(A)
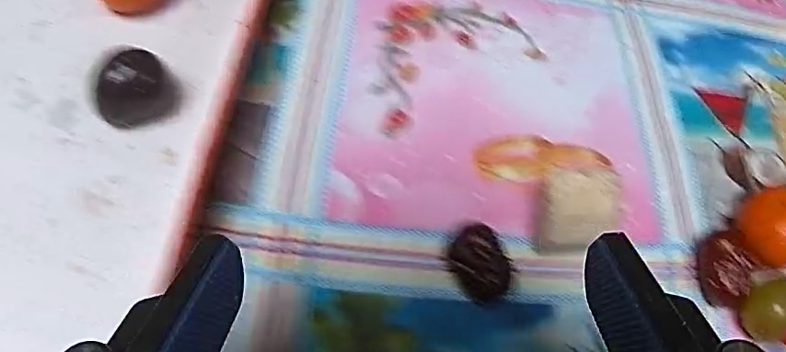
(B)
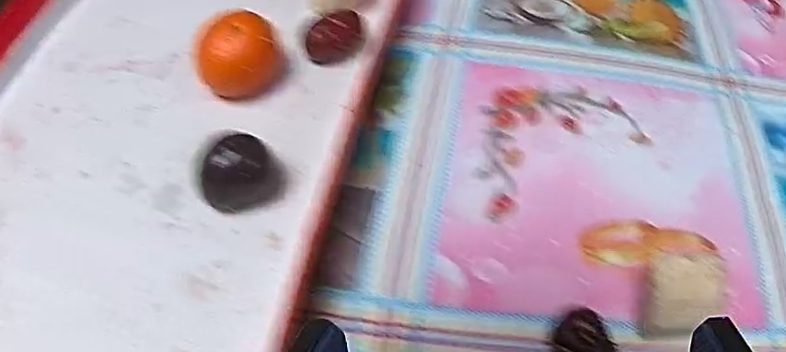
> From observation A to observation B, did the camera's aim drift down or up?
up
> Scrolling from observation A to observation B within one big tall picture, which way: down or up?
up
